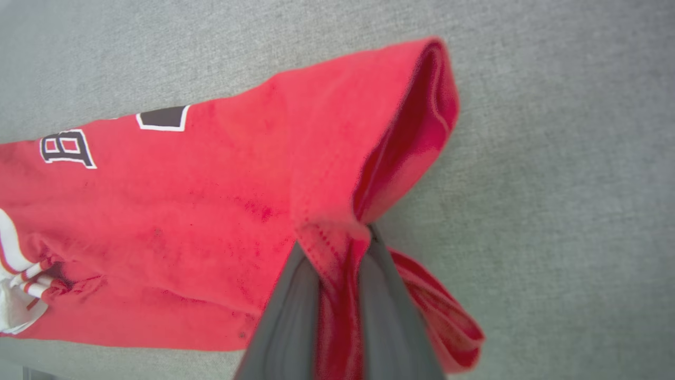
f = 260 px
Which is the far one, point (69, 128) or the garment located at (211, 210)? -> Point (69, 128), by depth.
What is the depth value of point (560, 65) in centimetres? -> I'd say 10.3 cm.
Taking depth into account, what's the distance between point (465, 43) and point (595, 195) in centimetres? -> Roughly 8.3 cm.
